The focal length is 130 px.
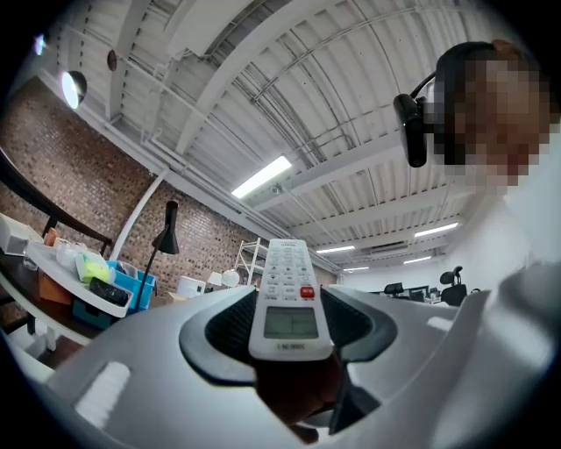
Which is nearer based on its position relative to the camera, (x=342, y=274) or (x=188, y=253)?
(x=188, y=253)

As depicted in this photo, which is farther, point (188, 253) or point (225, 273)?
point (188, 253)

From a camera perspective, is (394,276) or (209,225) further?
(394,276)

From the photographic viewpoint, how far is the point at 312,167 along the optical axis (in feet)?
6.979

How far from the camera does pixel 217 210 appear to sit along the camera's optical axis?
270.5 centimetres

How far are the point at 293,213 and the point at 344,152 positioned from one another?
1.961 m

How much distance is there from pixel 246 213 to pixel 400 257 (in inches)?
219.56

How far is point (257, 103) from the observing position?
1.372 metres

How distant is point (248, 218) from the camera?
3.300 m

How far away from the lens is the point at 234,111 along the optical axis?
1476mm

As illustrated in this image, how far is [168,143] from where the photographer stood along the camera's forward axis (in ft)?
6.091

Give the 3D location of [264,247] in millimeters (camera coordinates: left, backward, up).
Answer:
(391, -2646, -535)

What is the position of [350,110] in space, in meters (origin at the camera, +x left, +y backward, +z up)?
(-0.848, -1.295, 1.410)

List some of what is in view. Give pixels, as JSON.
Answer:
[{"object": "remote control", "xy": [287, 293]}]

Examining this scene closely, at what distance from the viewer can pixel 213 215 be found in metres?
2.617

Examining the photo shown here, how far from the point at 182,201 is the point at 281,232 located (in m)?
2.495

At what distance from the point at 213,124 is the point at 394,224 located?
4589 mm

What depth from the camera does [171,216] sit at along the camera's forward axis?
16.34 inches
